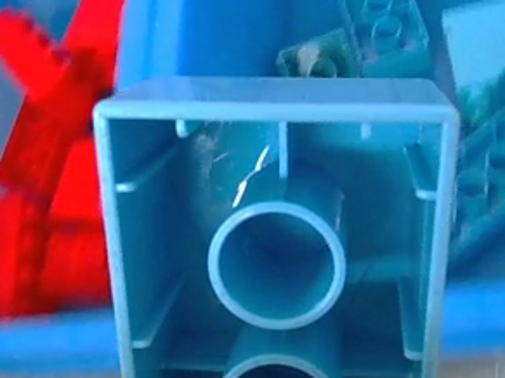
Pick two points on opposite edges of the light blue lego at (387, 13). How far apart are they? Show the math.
Physical span: about 3.2 cm
Endpoints: (348, 27), (415, 4)
Span in the image = sqrt((415 - 348)^2 + (27 - 4)^2) = 71 px
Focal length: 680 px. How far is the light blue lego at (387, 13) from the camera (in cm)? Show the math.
Depth = focal length * physical span / span in the image = 680 * 3.2 / 71 = 30.6 cm
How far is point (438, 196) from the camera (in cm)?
6.3
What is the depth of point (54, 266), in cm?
31.5
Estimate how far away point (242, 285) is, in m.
0.073
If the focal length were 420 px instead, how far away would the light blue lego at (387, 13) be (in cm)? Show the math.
Depth = focal length * physical span / span in the image = 420 * 3.2 / 71 = 18.9 cm
